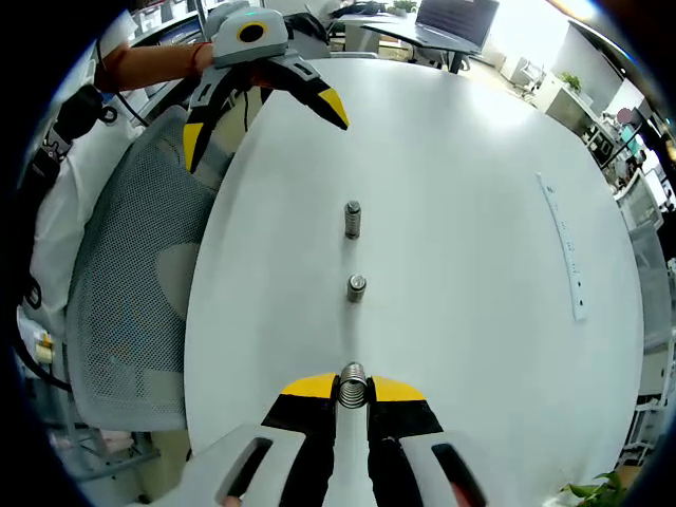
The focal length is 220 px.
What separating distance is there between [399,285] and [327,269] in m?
0.079

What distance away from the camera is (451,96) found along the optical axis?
373 millimetres

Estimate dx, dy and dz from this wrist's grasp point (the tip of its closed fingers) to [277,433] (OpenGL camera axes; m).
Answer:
(-0.026, 0.012, 0.073)

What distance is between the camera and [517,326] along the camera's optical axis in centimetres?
21.8

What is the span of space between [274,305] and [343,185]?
0.563 ft

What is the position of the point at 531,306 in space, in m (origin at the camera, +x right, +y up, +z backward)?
(0.248, -0.050, -0.225)

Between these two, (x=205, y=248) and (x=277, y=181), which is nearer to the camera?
(x=205, y=248)

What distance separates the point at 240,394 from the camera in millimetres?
197

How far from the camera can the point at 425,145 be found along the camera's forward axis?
305 mm

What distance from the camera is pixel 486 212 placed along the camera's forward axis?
267 millimetres

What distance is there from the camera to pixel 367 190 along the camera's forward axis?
27.3 cm

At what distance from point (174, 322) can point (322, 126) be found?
37.4 centimetres

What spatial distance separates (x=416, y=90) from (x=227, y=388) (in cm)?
63.8

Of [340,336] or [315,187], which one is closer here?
[340,336]

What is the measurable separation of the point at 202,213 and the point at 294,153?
16.7 cm

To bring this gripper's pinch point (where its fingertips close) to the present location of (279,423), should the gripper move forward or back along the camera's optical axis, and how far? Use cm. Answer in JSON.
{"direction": "back", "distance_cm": 6.5}

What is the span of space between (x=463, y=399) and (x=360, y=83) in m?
0.597

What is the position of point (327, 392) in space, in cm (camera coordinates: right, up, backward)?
(-0.9, -5.3, -8.6)

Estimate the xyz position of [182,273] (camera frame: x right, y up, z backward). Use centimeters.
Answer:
(-23.2, -0.4, -25.0)

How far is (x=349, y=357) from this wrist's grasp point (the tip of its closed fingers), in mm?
91

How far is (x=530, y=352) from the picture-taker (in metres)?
0.207

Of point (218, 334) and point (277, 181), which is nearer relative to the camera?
point (218, 334)

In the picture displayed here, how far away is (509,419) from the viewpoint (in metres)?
0.180

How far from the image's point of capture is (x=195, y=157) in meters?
0.141

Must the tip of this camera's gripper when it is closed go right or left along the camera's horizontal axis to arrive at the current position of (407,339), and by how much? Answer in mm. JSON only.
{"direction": "right", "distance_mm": 56}
